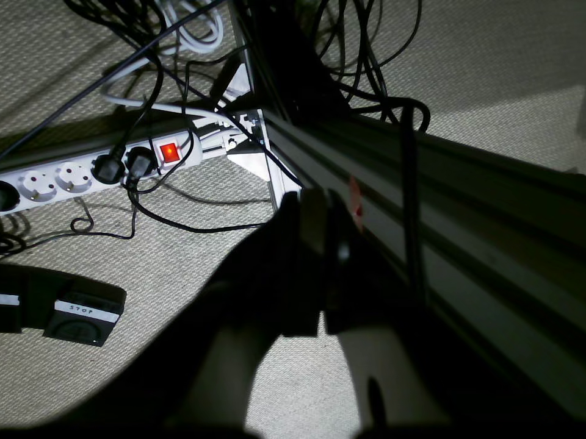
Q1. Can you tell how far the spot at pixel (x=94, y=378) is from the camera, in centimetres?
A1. approx. 67.2 cm

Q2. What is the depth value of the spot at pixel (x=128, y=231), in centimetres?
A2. approx. 56.2 cm

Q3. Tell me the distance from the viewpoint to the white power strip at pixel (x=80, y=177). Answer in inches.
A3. approx. 18.1 in

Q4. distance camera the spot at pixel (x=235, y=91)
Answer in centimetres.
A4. approx. 48.3 cm

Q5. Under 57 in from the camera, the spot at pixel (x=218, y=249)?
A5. yes

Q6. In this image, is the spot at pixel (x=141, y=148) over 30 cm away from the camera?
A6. yes

